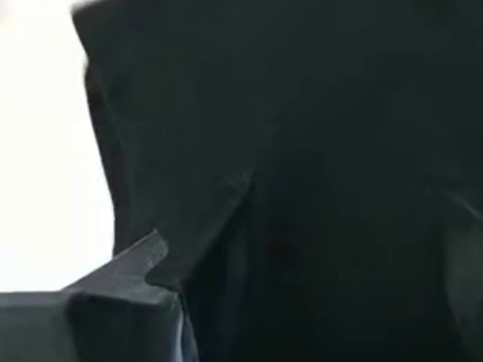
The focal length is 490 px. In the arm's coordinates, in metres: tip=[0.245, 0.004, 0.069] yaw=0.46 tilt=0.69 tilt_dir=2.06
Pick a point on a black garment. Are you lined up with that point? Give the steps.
Black garment: at (459, 14)
Spot straight below the gripper: (328, 227)
Gap right in the picture ≈ 0.052 m
Gap up in the picture ≈ 0.080 m
Picture right, in the arm's axes = (cos(yaw), sin(yaw)) = (cos(0.46), sin(0.46)) = (0.896, 0.444)
Picture up, in the arm's axes = (-sin(yaw), cos(yaw)) = (-0.444, 0.896)
Move = gap right * picture right + gap up * picture up = 0.052 * (0.896, 0.444) + 0.080 * (-0.444, 0.896) = (0.011, 0.095) m
New position = tip + move = (0.245, 0.004) + (0.011, 0.095) = (0.256, 0.099) m
Length of the move = sqrt(0.011^2 + 0.095^2) = 0.096 m
Lined up (within 0.02 m)? 0.096 >= 0.02, so no
